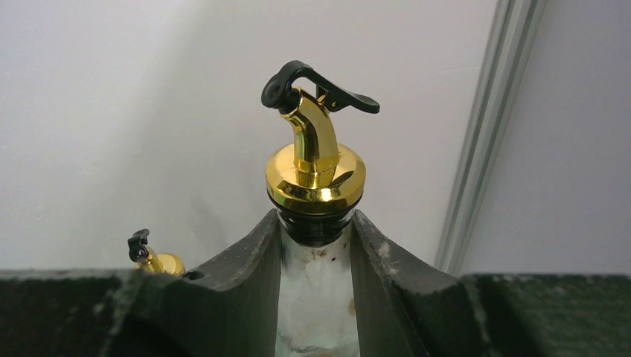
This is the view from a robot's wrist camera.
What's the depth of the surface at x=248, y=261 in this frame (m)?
Somewhere near 0.086 metres.
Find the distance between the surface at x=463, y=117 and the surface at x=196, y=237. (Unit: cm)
The distance is about 36.4 centimetres.
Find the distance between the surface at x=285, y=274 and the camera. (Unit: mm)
The surface at x=285, y=274 sits about 133 millimetres away.
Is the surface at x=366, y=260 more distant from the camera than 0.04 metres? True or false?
true
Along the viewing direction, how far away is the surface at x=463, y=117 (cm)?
Somewhere near 40.7 centimetres.
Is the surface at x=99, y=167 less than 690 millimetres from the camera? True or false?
true
